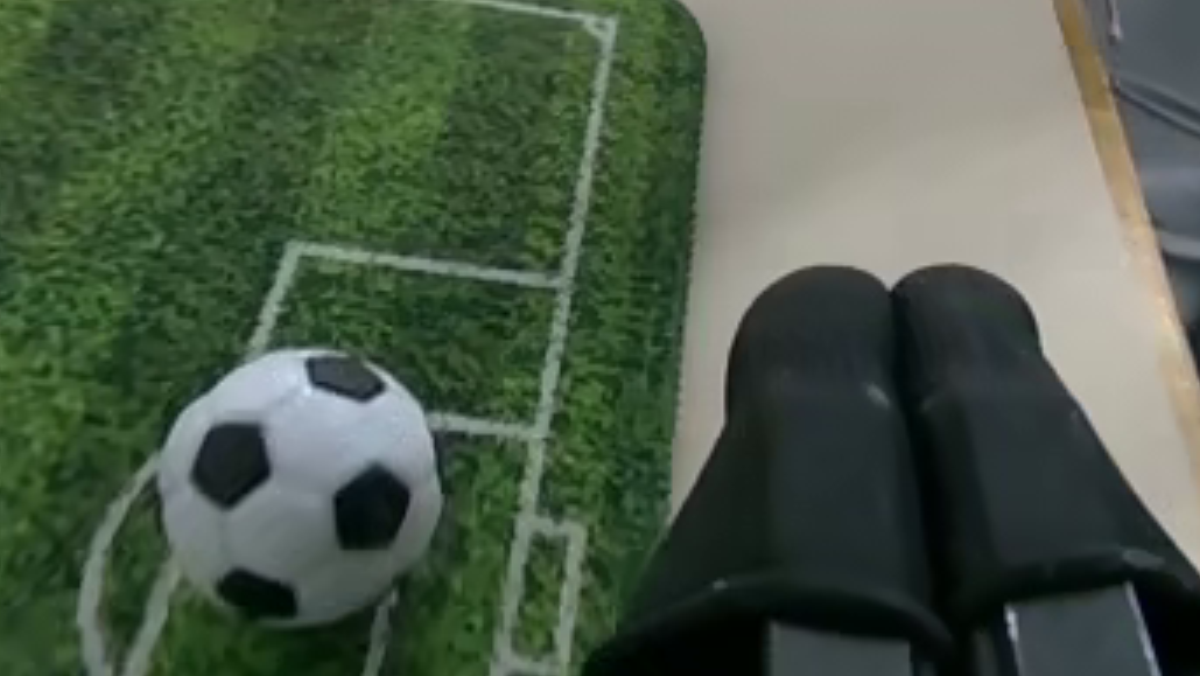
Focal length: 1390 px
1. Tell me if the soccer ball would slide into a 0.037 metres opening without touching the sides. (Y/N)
Y
